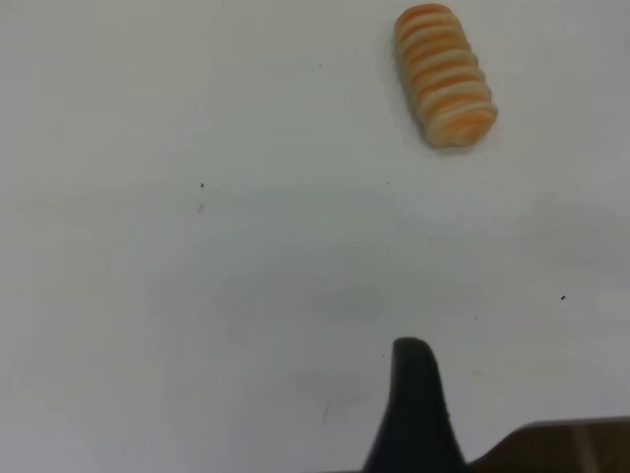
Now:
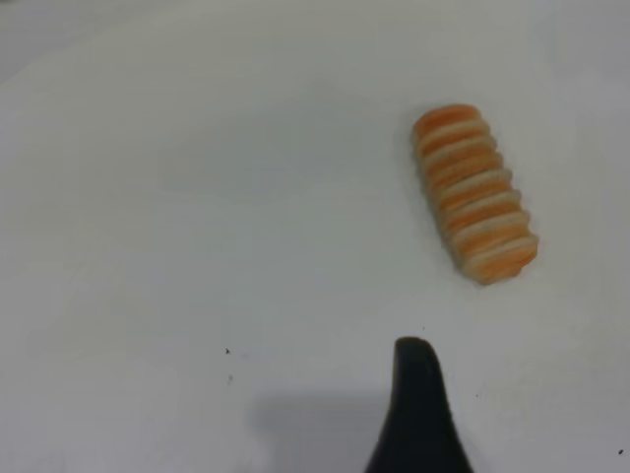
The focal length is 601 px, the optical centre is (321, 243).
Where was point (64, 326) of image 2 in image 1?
[49, 151]
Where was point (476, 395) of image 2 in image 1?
[430, 240]
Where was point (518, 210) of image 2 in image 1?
[481, 82]
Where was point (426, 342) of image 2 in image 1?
[388, 195]
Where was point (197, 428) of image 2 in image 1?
[162, 244]
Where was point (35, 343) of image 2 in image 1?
[19, 162]
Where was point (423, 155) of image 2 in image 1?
[401, 40]
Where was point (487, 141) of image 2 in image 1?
[459, 31]
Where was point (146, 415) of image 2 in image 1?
[114, 229]
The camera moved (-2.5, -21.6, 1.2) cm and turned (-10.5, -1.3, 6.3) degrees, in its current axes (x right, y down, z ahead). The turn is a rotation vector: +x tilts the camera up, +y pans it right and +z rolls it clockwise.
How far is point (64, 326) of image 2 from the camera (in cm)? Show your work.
In image 1: (49, 151)
Lens distortion: small
With the camera's turn undone = (49, 151) rotated by (10.5, 1.3, -6.3) degrees = (40, 67)
Disparity in y = 67 - 326 = -259 px
Pixels from centre = 67 - 243 = -176 px
Depth = (focal length * move down - pixels from centre * move ahead) / disparity = (601 * (-21.6) - (-176) * 1.2) / (-259) = (-12981.6 - (-211.2)) / (-259) = -12770.4 / (-259) = 49.3 cm
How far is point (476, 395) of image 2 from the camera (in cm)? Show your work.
In image 1: (430, 240)
Lens distortion: small
With the camera's turn undone = (430, 240) rotated by (10.5, 1.3, -6.3) degrees = (439, 115)
Disparity in y = 115 - 395 = -280 px
Pixels from centre = 115 - 243 = -128 px
Depth = (focal length * move down - pixels from centre * move ahead) / disparity = (601 * (-21.6) - (-128) * 1.2) / (-280) = (-12981.6 - (-153.6)) / (-280) = -12828 / (-280) = 45.8 cm
